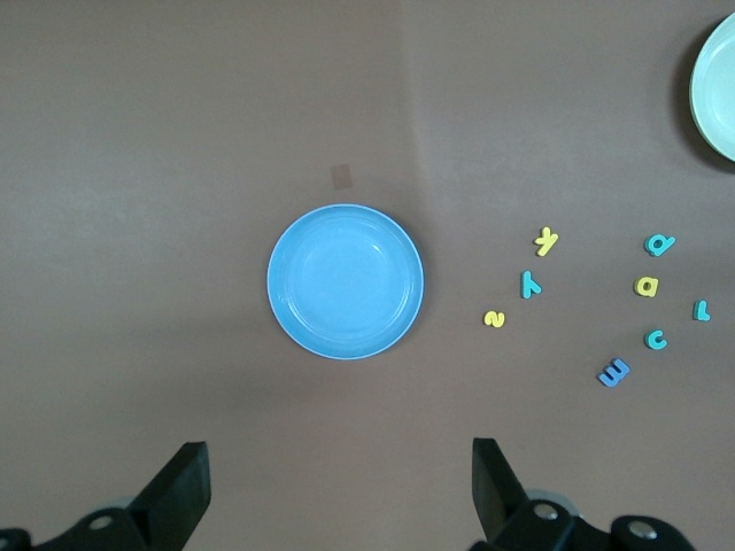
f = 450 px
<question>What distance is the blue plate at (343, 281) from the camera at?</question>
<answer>Around 0.579 m.</answer>
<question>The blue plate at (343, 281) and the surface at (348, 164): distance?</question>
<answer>Around 0.150 m.</answer>
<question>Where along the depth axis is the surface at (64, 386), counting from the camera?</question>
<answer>Around 0.607 m.</answer>
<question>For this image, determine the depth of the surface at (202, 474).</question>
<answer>Around 0.145 m.</answer>
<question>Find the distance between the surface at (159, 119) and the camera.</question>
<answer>Around 0.569 m.</answer>
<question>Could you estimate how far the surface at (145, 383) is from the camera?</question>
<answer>Around 0.605 m.</answer>
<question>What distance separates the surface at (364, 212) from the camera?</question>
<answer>Around 0.558 m.</answer>
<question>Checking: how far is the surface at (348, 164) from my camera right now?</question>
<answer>Around 0.569 m.</answer>
